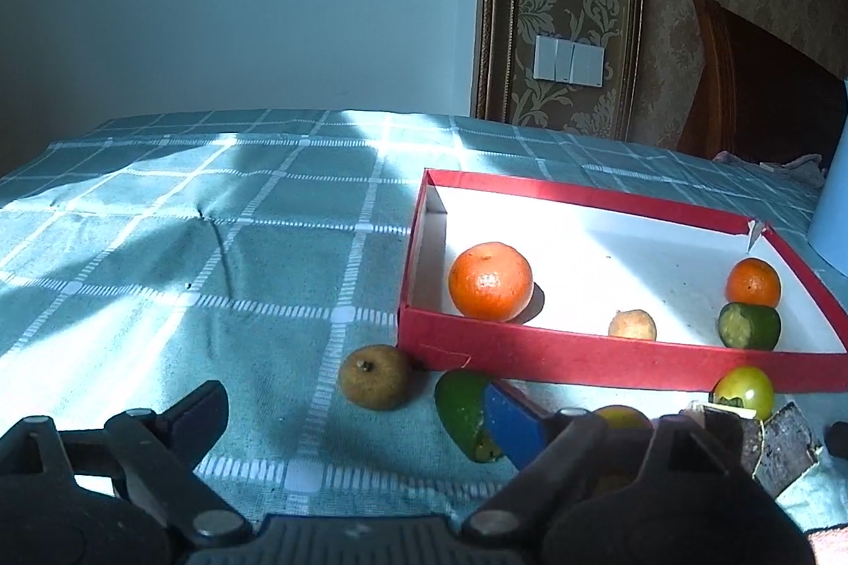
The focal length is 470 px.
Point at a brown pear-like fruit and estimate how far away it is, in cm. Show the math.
Pixel: (376, 377)
Edges: (339, 372), (410, 381)
Apparent size = √((410 - 339)² + (381 - 372)²) = 72 px
True size ≈ 2.9 cm
Distance from the camera = focal length · true size / apparent size = 470 · 2.9 / 72 = 18.9 cm
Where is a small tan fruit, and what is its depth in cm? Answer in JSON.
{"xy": [632, 325], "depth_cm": 20.3}
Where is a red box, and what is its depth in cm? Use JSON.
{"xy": [623, 363], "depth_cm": 18.7}
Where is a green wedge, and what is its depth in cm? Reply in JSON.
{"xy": [465, 417], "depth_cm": 17.0}
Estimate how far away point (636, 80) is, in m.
0.857
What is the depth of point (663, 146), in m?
1.008
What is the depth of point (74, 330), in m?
0.229
